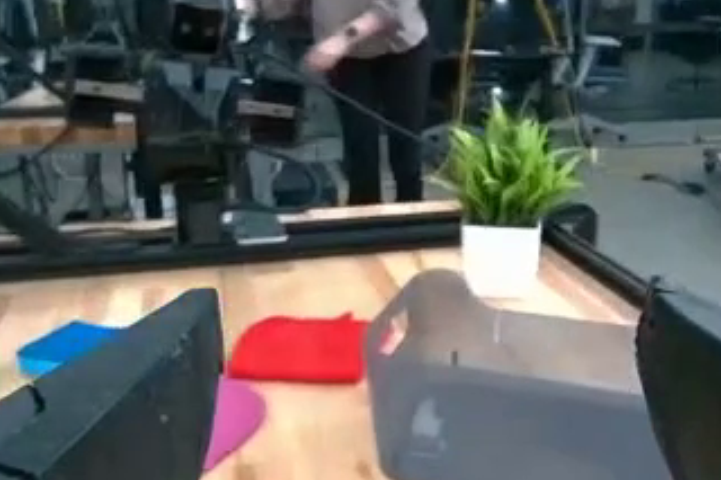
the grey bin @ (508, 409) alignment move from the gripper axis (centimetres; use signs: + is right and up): (5.7, -17.2)
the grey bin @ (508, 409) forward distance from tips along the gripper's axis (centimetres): 21.4
